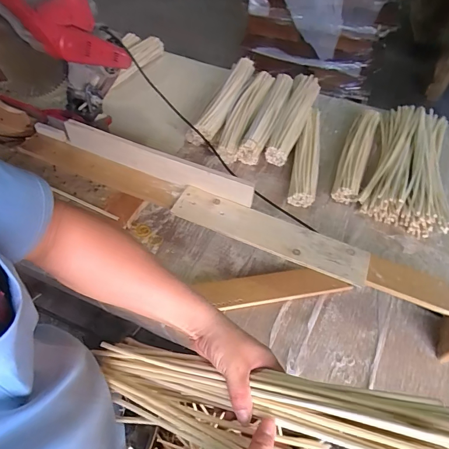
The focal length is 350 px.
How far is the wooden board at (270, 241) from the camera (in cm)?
65.2
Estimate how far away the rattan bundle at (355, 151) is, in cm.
98.6
